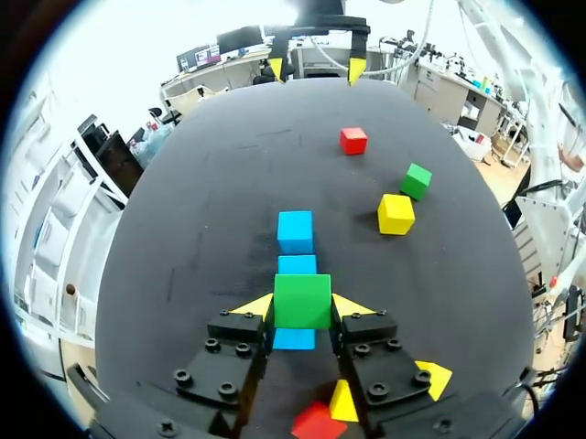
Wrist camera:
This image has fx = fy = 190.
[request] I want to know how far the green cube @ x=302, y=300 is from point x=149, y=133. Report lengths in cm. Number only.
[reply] 214.7
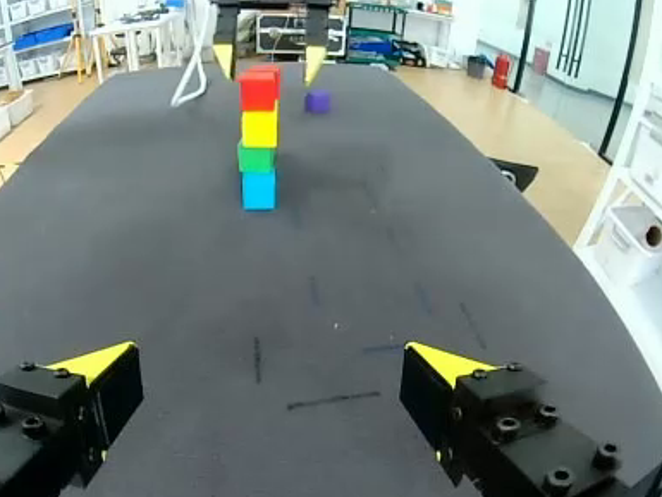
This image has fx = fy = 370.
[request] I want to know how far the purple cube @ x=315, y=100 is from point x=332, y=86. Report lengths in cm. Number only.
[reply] 15.6
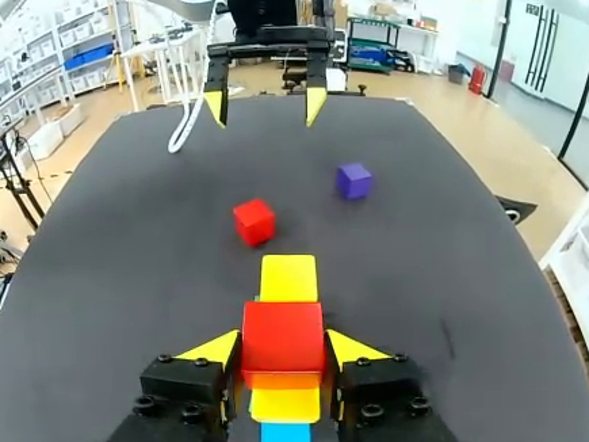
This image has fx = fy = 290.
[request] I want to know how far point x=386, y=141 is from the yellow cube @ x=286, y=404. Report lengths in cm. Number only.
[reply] 42.8
